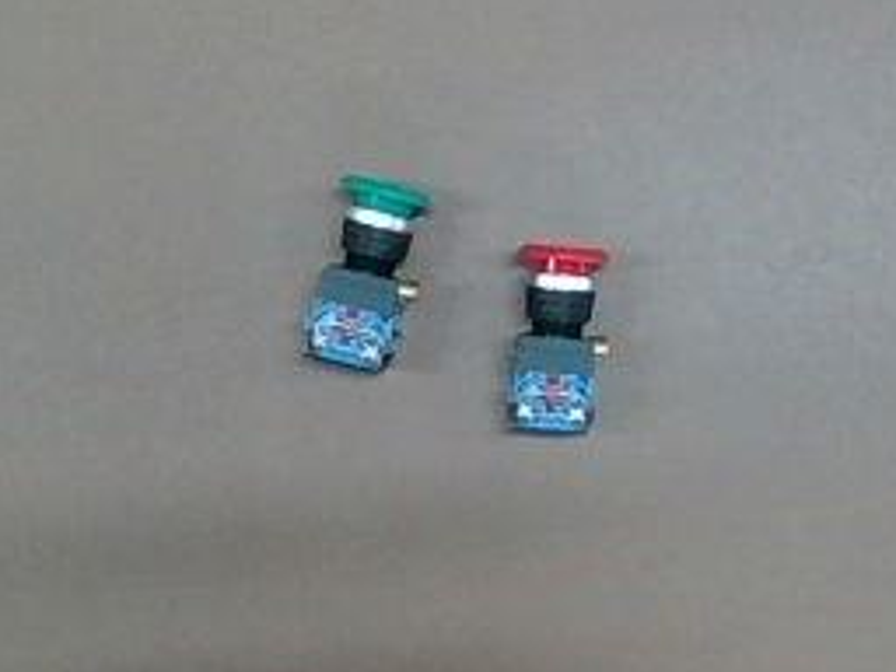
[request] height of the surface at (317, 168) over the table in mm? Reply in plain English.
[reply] It's 0mm up.
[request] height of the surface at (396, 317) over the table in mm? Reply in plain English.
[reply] It's 18mm up.
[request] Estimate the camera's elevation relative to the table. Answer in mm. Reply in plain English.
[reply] The camera is at 584mm.
